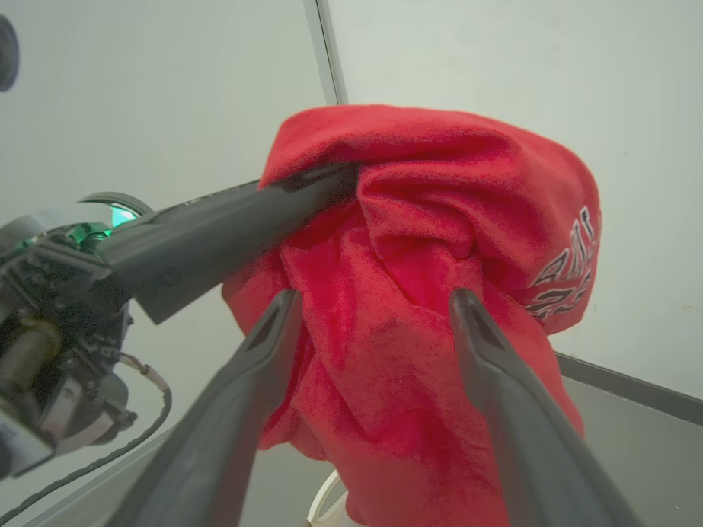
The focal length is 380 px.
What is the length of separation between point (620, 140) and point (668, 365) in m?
0.35

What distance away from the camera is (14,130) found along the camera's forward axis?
0.50 meters

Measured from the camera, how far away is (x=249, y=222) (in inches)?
5.11

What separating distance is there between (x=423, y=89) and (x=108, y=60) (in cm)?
46.7

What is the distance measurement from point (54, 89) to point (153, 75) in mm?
128

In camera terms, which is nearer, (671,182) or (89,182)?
(671,182)

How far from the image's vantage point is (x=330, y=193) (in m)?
0.14

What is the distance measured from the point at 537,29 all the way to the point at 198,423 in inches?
23.44

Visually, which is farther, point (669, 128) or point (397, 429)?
point (669, 128)

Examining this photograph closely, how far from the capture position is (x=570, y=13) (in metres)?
0.44

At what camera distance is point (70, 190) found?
551 millimetres

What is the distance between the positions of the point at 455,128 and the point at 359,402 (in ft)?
0.31

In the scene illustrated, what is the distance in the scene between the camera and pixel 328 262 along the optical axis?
14.0cm

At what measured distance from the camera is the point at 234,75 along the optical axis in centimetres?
67.1

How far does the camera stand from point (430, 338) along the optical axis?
115 mm

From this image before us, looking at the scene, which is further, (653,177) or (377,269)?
(653,177)

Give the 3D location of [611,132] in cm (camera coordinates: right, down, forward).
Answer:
(33.6, -17.2, 45.4)

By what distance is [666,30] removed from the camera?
0.38 m

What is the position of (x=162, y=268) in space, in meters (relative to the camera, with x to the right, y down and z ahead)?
(-0.058, 0.002, 0.121)

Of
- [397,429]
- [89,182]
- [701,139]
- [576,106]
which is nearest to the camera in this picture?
[397,429]

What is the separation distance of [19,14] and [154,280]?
590 millimetres

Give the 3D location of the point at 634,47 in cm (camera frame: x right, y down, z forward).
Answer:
(32.8, -25.3, 40.6)

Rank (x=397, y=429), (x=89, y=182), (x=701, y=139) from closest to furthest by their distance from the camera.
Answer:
(x=397, y=429)
(x=701, y=139)
(x=89, y=182)
